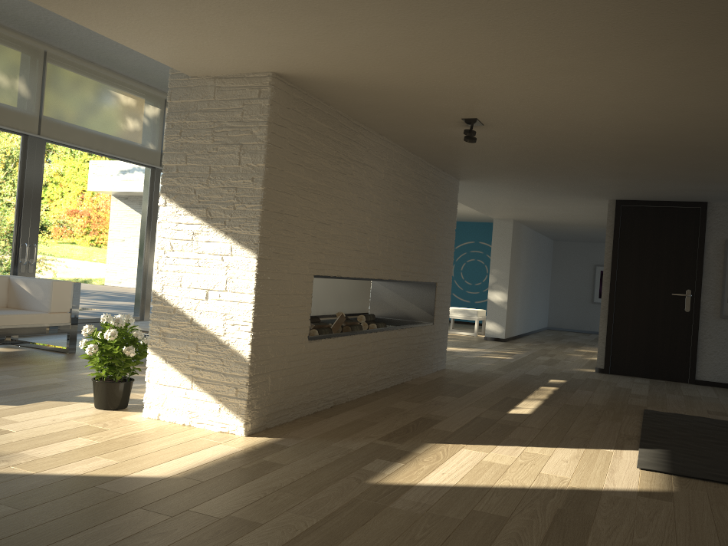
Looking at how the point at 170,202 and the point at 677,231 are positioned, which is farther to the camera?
the point at 677,231

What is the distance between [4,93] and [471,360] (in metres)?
5.70

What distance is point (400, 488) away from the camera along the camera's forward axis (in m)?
2.95

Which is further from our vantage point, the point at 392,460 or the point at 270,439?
the point at 270,439

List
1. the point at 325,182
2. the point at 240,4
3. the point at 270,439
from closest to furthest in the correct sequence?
the point at 240,4 < the point at 270,439 < the point at 325,182

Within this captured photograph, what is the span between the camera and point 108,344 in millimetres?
3977

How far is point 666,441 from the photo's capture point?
4260 millimetres

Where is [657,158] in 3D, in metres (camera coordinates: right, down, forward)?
(2.23, -0.87, 5.16)

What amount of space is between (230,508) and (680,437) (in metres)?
3.15

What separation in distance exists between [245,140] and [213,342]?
1.11 m

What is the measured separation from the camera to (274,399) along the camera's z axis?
388cm

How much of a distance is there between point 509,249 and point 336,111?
6.93 meters

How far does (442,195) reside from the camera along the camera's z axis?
21.5 ft

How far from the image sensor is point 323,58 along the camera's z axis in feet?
10.9

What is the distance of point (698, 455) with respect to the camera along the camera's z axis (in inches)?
155

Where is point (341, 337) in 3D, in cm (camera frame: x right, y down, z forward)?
(-16, 44, 467)

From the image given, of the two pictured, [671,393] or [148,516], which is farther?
[671,393]

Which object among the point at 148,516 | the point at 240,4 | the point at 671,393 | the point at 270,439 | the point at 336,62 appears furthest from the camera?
the point at 671,393

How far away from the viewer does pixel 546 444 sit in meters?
3.98

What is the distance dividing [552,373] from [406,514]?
5.08 m

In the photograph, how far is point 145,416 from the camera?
12.8ft

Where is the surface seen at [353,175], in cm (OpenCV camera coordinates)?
(-7, -66, 464)

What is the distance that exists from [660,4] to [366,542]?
2158 mm
